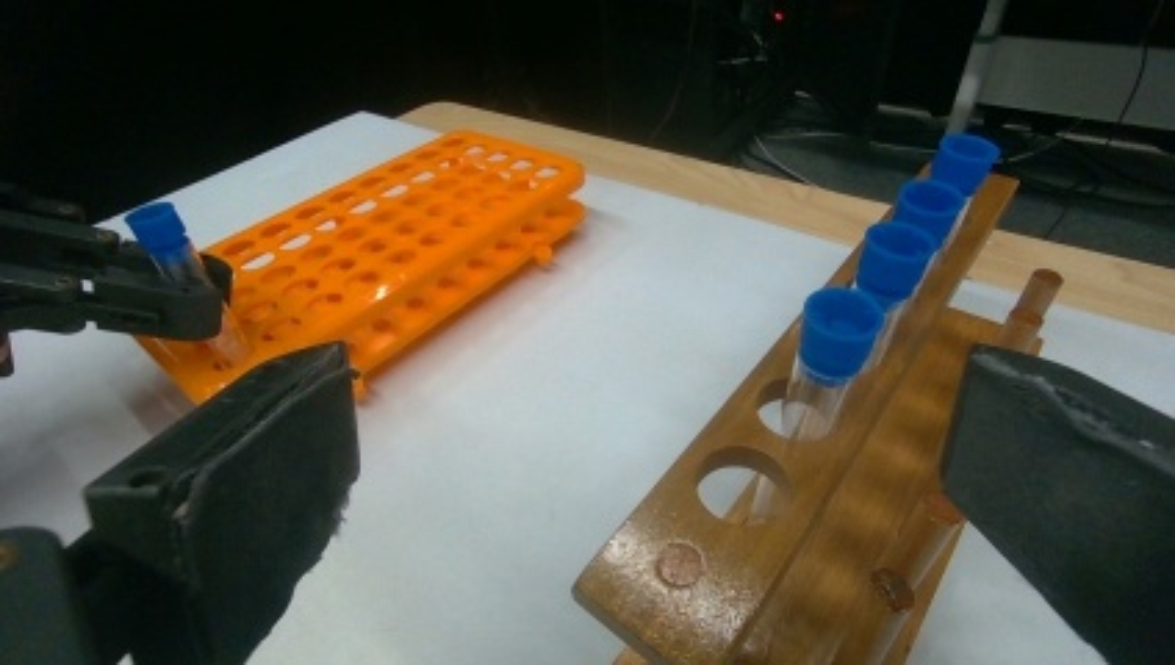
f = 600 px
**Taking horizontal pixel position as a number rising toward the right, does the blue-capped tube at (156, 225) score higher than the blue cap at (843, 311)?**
No.

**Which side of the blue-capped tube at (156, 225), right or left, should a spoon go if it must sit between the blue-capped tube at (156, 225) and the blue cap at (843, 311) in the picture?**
Right.

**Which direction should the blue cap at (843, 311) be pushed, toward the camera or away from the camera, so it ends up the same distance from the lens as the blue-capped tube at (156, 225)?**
Away from the camera.

